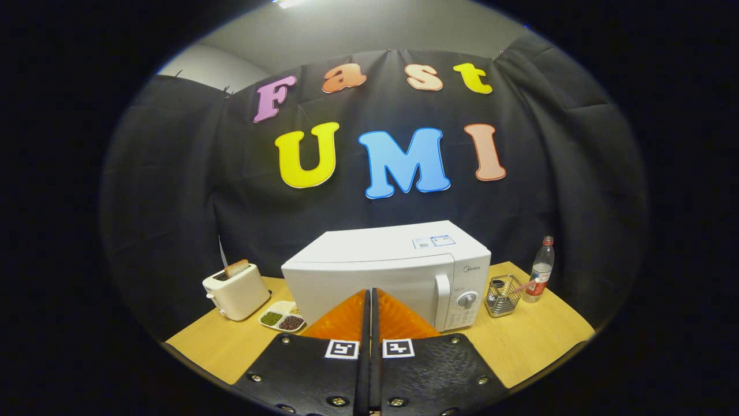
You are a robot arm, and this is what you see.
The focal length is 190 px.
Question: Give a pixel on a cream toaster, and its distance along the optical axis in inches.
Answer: (235, 290), 15.4 inches

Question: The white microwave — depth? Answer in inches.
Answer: 11.1 inches.

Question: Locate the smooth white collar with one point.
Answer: The camera can't see the smooth white collar from here.

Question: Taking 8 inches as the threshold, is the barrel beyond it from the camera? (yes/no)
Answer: I can't spot any barrel.

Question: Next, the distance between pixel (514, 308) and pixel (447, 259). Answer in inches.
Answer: 11.2 inches.

